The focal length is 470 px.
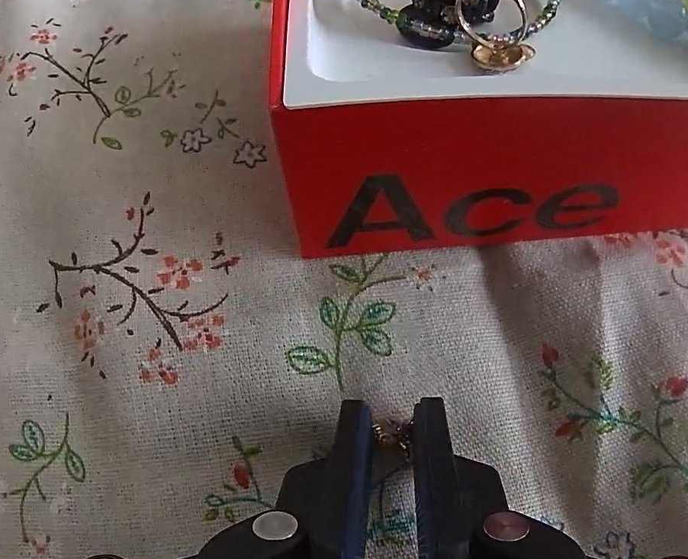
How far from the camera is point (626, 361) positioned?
0.416ft

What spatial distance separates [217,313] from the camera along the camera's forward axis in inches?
5.38

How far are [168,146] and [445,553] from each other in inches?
5.26

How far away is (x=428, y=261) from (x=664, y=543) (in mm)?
94

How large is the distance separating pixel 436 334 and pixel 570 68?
0.071 metres

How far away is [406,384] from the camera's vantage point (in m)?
0.131

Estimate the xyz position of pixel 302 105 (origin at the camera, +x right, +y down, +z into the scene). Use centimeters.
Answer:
(-0.7, -2.9, 9.2)

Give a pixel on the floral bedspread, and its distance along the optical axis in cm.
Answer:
(15, 206), 14.8 cm

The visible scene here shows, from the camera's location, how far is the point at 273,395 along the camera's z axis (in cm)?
12.9

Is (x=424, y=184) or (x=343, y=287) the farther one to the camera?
(x=343, y=287)

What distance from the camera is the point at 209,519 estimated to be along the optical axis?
11.7 cm

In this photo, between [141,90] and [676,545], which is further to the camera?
[141,90]

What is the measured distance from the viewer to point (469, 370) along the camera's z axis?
0.436 feet

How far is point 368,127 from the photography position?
0.097 meters

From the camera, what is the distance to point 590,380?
0.415ft

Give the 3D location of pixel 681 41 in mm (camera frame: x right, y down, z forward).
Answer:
(85, -61, 115)

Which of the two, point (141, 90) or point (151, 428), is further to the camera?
point (141, 90)

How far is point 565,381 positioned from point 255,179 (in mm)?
98
